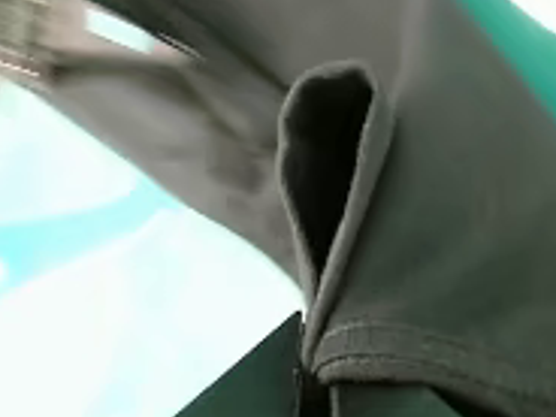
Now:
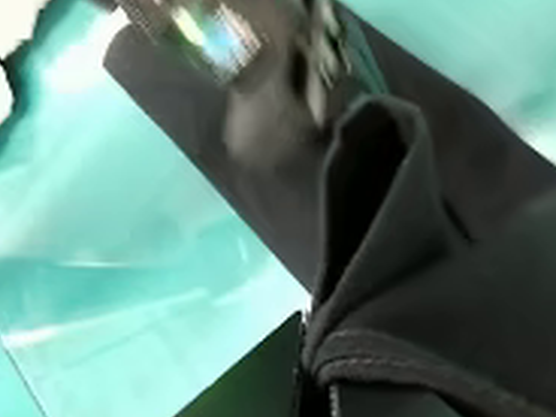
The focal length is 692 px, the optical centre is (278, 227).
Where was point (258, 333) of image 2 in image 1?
[101, 210]
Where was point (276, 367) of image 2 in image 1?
on the gripper
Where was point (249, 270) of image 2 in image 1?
[73, 152]
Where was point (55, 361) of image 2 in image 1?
out of view
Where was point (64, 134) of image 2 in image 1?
out of view
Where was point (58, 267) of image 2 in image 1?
out of view
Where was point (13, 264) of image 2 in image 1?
out of view
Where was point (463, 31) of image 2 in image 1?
out of view
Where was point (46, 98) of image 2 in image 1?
out of view
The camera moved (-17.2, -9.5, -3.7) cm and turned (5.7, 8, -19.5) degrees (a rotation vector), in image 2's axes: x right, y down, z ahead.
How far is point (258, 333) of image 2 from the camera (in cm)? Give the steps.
In image 1: (101, 210)
Lens distortion: small
Without the rotation = (101, 210) rotated by (-5.7, -8, 19.5) degrees = (1, 201)
Shift in x = 1 - 258 = -257 px
Pixels from centre = 1 - 278 = -277 px
Depth = (focal length × move right - pixels from centre × move ahead) / shift = (692 × (-17.2) - (-277) × (-3.7)) / (-257) = (-11902.4 - 1024.9) / (-257) = -12927.3 / (-257) = 50.3 cm
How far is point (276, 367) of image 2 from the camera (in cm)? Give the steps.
In image 1: it moves with the camera, so can't triangulate
Estimated depth ≈ 13.2 cm
